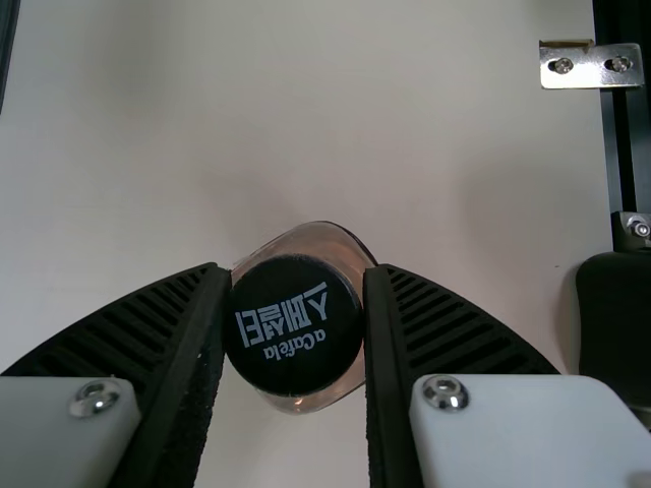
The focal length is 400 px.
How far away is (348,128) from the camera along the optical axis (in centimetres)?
28.9

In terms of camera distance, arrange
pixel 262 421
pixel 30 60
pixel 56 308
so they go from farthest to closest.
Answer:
pixel 30 60
pixel 56 308
pixel 262 421

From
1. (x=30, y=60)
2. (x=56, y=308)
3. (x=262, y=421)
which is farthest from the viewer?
(x=30, y=60)

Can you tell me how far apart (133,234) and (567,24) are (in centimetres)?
35.3

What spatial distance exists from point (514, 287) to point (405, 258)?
7.4 centimetres

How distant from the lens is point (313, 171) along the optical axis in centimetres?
28.6

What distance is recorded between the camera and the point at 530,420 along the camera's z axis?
61 millimetres

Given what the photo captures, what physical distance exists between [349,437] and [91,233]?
0.768 ft

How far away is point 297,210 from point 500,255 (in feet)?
0.469

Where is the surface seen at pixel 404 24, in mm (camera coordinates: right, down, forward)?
(59, -161, 298)

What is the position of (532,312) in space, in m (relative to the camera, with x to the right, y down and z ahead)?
(0.137, 0.049, 0.260)

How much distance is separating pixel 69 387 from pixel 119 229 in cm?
25.1

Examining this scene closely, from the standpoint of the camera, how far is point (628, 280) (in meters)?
0.234

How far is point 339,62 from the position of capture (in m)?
0.297

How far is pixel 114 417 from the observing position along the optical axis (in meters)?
0.062

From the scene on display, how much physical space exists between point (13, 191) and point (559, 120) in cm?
40.9

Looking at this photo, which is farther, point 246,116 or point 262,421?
point 246,116

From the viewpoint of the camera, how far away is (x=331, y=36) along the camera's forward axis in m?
0.301

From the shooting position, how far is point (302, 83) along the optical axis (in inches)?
11.68

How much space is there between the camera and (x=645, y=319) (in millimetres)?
224

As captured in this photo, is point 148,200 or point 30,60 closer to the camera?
point 148,200

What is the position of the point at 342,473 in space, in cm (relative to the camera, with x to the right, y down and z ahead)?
(1.1, 15.2, 25.4)
